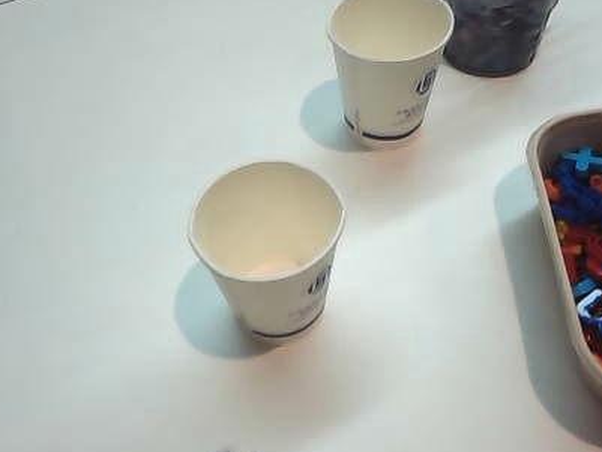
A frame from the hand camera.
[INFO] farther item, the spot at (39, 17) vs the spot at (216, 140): The spot at (39, 17).
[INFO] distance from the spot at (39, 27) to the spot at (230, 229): 30.9 cm.
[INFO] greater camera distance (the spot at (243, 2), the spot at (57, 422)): The spot at (243, 2).
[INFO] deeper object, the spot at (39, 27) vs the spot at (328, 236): The spot at (39, 27).
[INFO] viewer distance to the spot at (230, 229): 35.8 cm.
